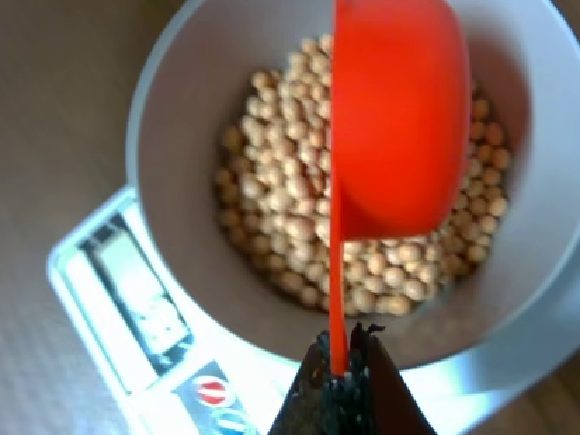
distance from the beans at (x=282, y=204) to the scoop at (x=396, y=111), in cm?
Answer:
6.4
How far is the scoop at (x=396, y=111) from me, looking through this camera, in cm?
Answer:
8.7
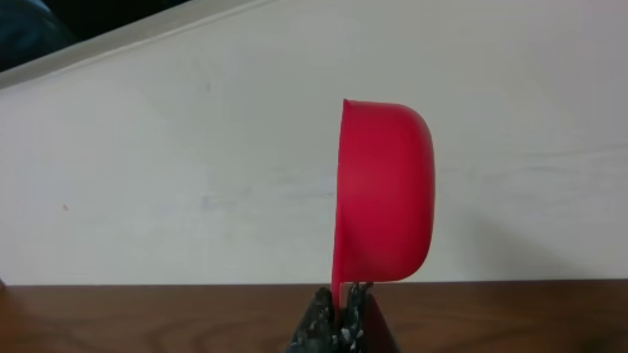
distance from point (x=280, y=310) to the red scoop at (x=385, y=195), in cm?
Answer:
48.6
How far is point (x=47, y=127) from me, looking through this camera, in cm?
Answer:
58.7
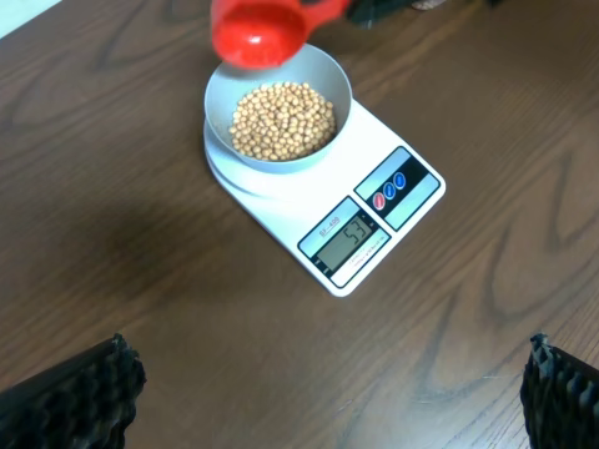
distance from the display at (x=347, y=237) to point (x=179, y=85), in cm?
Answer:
24.7
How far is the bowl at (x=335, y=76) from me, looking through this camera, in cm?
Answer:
34.6
